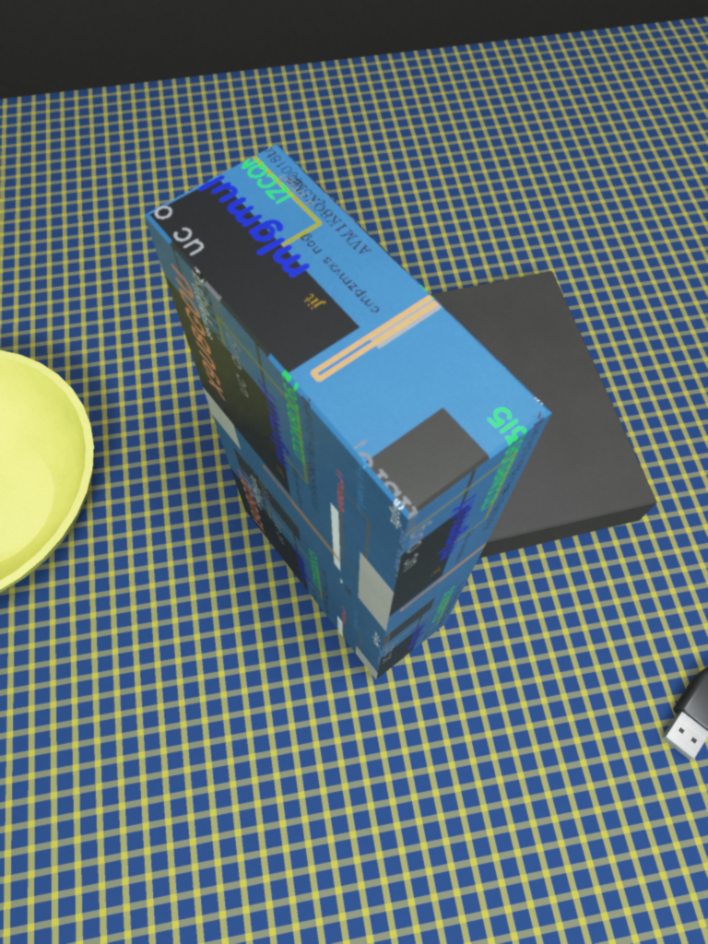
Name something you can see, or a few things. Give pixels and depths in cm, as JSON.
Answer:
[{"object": "USB stick", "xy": [690, 717], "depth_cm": 27.6}]

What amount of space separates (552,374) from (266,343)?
20.6 cm

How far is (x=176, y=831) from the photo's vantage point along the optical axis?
10.44 inches

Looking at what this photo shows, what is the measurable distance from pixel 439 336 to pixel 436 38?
534mm

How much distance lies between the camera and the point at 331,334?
5.80 inches

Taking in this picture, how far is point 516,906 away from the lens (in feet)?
0.839

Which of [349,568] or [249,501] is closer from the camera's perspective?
[349,568]

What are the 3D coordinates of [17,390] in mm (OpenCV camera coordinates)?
(-147, -36, 319)

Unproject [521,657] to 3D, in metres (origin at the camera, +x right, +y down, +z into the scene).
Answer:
(0.067, 0.074, 0.292)

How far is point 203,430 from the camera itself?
335 millimetres

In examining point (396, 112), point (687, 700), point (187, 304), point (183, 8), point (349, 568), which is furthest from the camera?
point (183, 8)

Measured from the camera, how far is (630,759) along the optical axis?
27.6 cm

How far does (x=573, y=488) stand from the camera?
0.984 feet

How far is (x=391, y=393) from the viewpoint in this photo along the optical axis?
141mm

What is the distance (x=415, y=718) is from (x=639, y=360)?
7.87 inches

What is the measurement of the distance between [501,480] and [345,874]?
0.582 feet

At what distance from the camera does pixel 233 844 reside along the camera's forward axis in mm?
263

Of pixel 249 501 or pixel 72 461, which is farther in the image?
pixel 72 461
